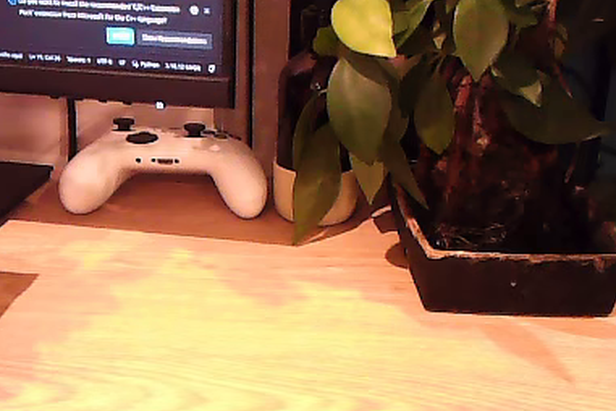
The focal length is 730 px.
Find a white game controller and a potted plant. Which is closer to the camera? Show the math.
White game controller: at (164, 167), depth ≈ 58.5 cm
Potted plant: at (523, 261), depth ≈ 43.4 cm
Depths: 43.4 < 58.5
Closer to the camera: potted plant
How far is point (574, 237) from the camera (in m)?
0.504
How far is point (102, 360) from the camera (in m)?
0.408
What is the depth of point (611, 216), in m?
0.483
